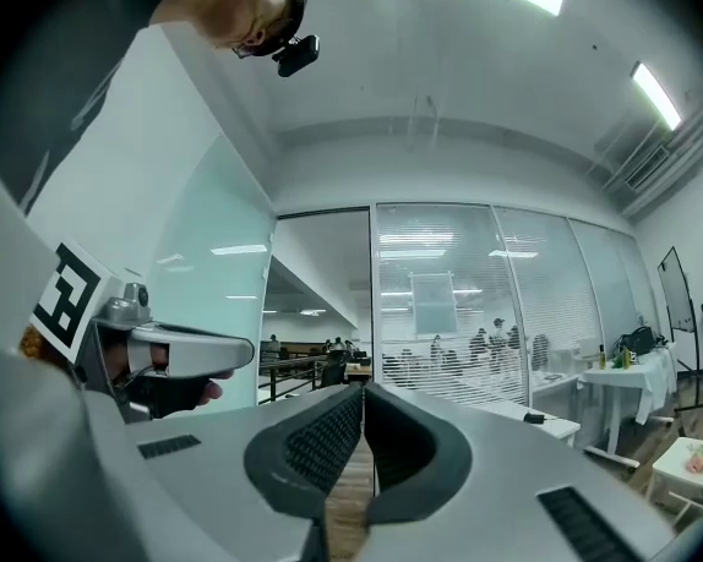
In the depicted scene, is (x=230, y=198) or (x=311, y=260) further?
(x=311, y=260)

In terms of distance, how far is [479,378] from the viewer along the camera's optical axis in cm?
98.8

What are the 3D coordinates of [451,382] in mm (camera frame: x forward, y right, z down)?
(1022, 654, 665)

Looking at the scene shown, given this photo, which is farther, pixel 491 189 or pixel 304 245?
pixel 304 245

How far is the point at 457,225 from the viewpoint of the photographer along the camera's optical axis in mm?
1382

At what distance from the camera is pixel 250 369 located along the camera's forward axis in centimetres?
120.8

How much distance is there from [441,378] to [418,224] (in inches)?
46.31

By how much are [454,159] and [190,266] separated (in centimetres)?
241.8

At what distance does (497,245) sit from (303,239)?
240.1 cm

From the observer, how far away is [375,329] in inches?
47.51

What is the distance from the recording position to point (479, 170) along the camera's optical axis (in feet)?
5.06

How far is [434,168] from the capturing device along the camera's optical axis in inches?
63.41

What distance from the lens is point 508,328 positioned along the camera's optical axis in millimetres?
1053

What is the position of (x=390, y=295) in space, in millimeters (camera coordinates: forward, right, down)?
(1290, 273, 103)

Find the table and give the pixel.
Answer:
(560, 429)

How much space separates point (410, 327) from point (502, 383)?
0.78m

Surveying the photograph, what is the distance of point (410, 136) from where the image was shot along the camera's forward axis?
177.1cm

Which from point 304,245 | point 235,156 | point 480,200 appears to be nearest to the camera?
point 235,156
